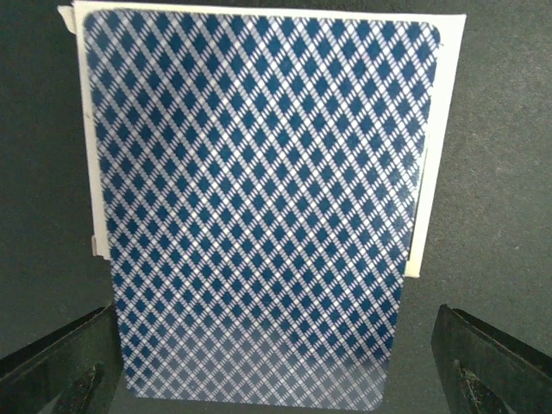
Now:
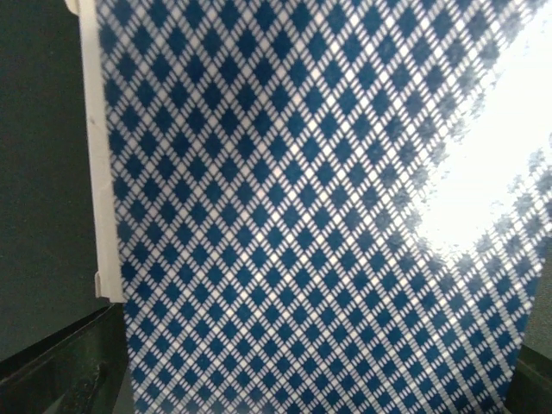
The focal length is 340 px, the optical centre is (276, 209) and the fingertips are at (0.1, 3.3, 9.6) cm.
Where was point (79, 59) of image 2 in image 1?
[77, 71]
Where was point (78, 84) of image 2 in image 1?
[77, 90]
